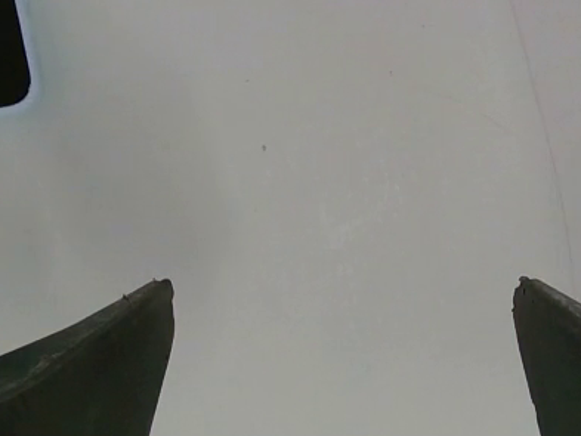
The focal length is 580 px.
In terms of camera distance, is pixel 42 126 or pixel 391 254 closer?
pixel 42 126

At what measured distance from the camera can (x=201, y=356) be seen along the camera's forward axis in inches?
11.43

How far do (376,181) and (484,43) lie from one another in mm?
96

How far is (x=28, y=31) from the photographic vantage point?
0.260m

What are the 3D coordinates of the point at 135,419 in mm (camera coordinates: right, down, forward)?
(-32, 42, 123)

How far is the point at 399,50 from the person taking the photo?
0.293 m

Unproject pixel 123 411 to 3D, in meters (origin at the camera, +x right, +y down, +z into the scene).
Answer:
(-0.033, 0.038, 0.117)

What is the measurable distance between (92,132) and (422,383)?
21.4cm

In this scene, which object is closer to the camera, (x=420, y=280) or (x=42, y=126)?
(x=42, y=126)

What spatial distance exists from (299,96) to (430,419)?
0.193 m

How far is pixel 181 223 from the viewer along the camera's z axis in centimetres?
28.2

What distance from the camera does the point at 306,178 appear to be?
29.1 centimetres

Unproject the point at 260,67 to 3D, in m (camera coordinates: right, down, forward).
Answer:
(-0.014, -0.073, 0.281)

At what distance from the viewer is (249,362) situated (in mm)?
295

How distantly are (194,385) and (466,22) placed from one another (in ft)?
0.770

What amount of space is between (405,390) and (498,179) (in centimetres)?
12.9

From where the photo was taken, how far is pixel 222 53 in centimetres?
27.7

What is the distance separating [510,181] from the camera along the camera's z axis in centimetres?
31.2

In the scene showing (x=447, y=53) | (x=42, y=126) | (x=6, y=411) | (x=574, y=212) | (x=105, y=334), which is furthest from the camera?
(x=574, y=212)

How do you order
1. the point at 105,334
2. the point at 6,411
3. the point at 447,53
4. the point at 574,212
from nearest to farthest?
the point at 6,411 → the point at 105,334 → the point at 447,53 → the point at 574,212

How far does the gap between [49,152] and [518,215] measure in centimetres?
24.3

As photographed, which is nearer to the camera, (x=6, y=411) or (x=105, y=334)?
(x=6, y=411)

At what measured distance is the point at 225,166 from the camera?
0.928ft
